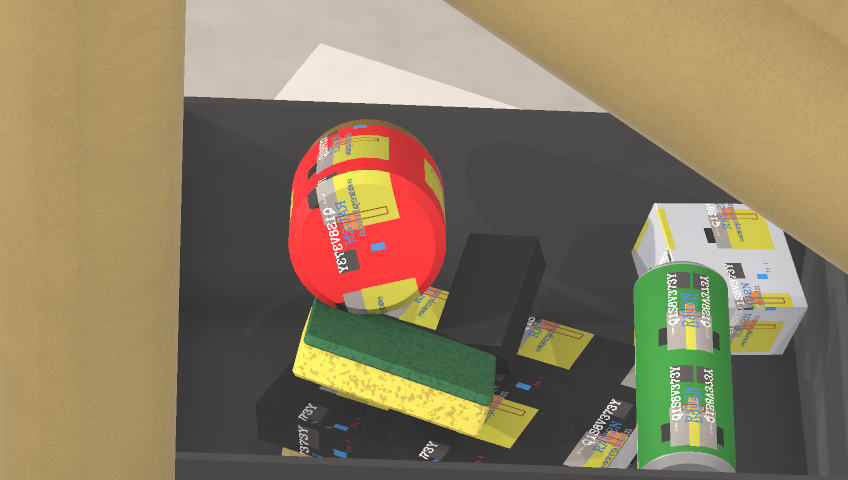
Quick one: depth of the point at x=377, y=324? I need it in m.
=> 1.78
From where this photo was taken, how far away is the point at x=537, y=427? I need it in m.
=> 1.78
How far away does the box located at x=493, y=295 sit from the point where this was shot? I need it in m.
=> 1.82
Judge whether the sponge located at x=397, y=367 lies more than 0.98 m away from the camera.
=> yes
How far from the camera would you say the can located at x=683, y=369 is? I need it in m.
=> 1.71
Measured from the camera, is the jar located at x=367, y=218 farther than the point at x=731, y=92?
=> yes
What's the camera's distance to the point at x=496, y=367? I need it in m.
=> 1.81
